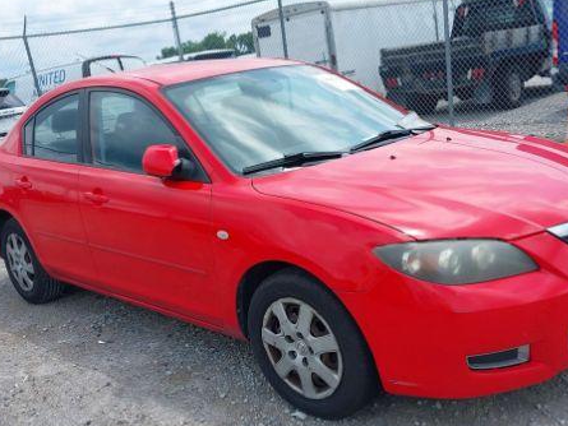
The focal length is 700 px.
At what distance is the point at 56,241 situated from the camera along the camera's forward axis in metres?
4.55

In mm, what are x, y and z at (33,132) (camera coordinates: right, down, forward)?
(-1742, -565, 4849)

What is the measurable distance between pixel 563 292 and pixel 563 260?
0.13 metres

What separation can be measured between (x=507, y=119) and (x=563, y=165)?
813 centimetres

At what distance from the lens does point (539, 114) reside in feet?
37.2

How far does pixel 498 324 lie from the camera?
8.69ft

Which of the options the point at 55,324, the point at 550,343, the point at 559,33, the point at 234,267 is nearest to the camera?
the point at 550,343

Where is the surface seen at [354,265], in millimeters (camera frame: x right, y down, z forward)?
(276, 209, 2785)

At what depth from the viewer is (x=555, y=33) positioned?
10.4m

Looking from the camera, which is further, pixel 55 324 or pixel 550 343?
pixel 55 324

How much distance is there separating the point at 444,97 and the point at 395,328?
9434mm

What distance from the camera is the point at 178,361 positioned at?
3.96 meters

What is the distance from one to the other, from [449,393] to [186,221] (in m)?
1.48

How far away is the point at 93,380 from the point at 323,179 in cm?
179

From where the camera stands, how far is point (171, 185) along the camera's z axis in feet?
11.7

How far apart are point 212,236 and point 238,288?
28cm

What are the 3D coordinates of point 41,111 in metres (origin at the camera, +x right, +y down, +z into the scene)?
(-1.67, -0.70, 4.81)

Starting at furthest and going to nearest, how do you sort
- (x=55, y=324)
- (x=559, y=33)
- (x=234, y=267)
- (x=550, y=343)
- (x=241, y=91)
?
(x=559, y=33) > (x=55, y=324) > (x=241, y=91) > (x=234, y=267) > (x=550, y=343)

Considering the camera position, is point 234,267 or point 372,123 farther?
point 372,123

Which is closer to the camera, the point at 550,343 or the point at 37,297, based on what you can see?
the point at 550,343

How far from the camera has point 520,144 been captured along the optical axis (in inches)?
147

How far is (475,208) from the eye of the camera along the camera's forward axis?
112 inches

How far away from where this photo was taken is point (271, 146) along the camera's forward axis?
3570mm
